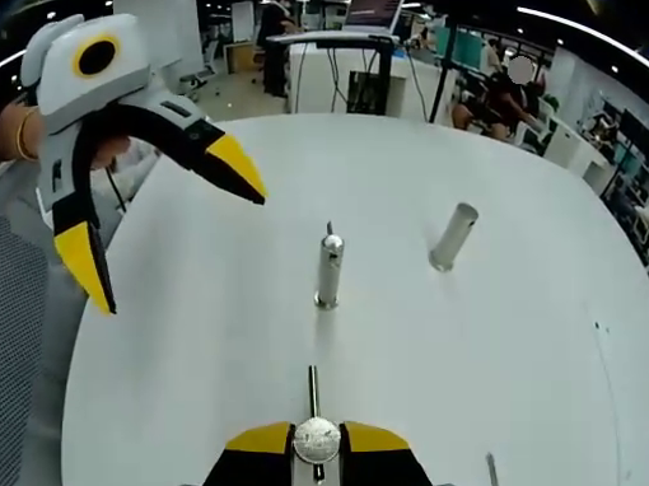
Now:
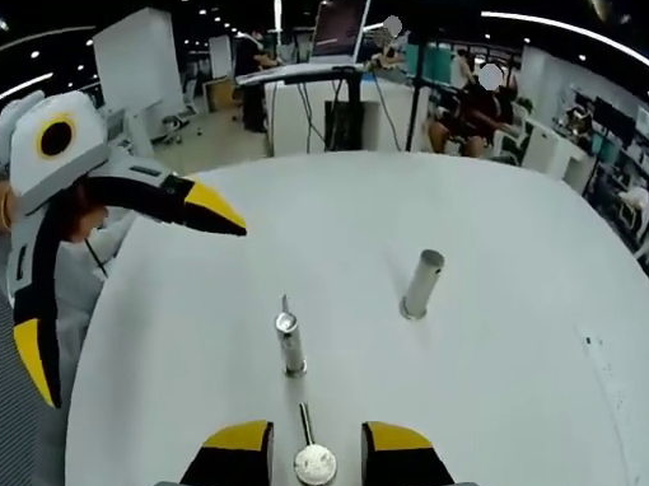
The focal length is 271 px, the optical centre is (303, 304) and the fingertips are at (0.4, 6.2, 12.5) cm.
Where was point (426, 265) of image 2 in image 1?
[462, 216]
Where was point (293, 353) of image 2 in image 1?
[331, 279]
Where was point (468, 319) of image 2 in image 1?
[491, 279]
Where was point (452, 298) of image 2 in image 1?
[478, 258]
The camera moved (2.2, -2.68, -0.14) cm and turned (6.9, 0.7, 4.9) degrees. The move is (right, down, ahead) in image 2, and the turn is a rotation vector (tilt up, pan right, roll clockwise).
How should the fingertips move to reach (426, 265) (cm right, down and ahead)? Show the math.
Same point in image 1: (462, 216)
Lens distortion: too large to triangulate
Depth ≈ 18.3 cm
Right of the camera ≈ 9.1 cm
Down from the camera ≈ -2.9 cm
Offset = (right, down, depth) − fingertips = (9.1, -2.9, 18.3) − (0.4, 6.2, 12.5) = (8.7, -9.1, 5.8) cm
Would closing now pinch that exact spot? no
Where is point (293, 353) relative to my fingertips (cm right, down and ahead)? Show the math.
Same point in image 1: (331, 279)
Lens distortion: small
Without the rotation = (331, 279) rotated by (-6.9, -0.7, -4.9) degrees = (327, 310)
Shift in y = 310 − 353 = -43 px
Pixels from centre = 310 − 304 = 6 px
Depth = (focal length × move down − pixels from centre × move ahead) / shift = (271 × (-2.68) − 6 × (-0.14)) / (-43) = (-726.28 − (-0.84)) / (-43) = -725.44 / (-43) = 16.9 cm
Right of the camera = (x − centre x) × depth / focal length = (293 − 303) × 16.9 / 271 = -0.6 cm
Down from the camera = (y − centre y) × depth / focal length = (353 − 304) × 16.9 / 271 = 3.1 cm
Offset = (right, down, depth) − fingertips = (-0.6, 3.1, 16.9) − (0.4, 6.2, 12.5) = (-1.0, -3.1, 4.4) cm
Would closing now pinch that exact spot? no
